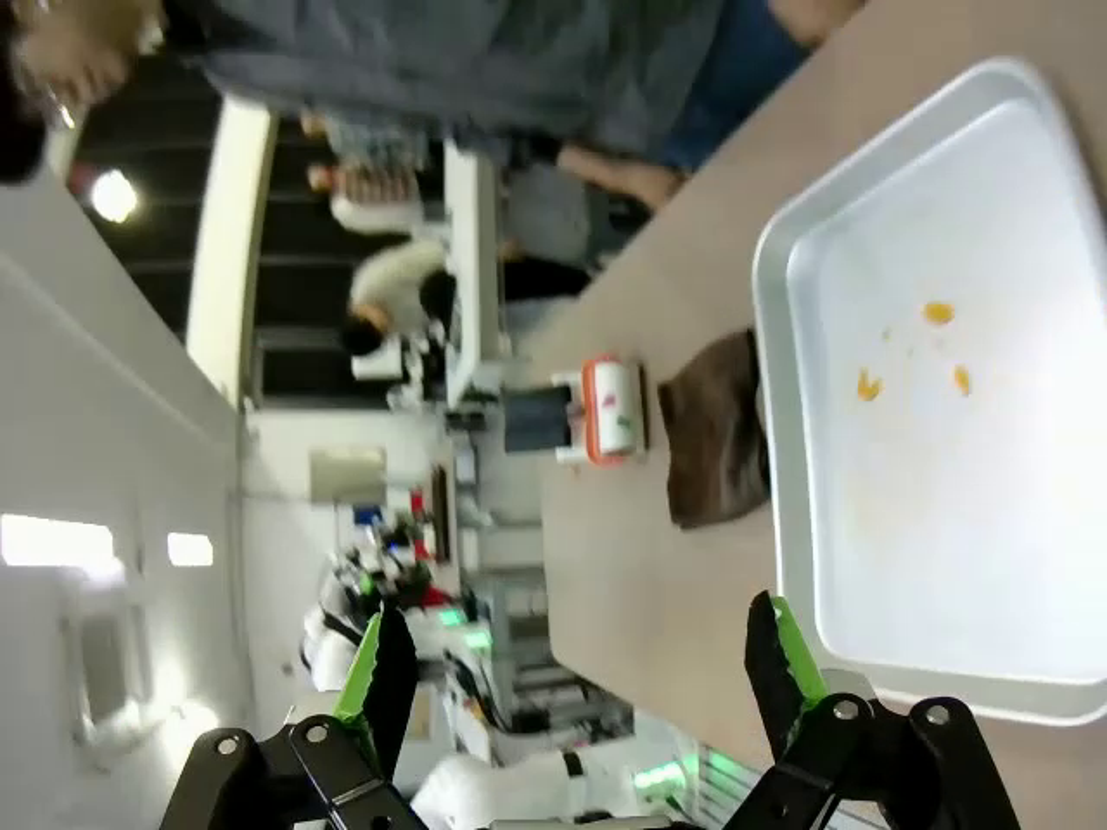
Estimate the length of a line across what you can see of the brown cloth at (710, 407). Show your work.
Real span ≈ 16.9 cm
Edges: (705, 347), (722, 521)
Span in the image = √((722 − 705)² + (521 − 347)²) = 175 px
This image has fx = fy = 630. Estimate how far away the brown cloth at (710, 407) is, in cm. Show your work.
Distance from the camera = focal length × real span / span in the image = 630 × 16.9 / 175 = 60.8 cm
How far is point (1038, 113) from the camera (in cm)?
24.3
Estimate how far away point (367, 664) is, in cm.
11.5
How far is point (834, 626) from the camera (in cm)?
42.5
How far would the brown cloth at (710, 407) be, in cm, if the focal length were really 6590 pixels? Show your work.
Distance from the camera = focal length × real span / span in the image = 6590 × 16.9 / 175 = 636.4 cm
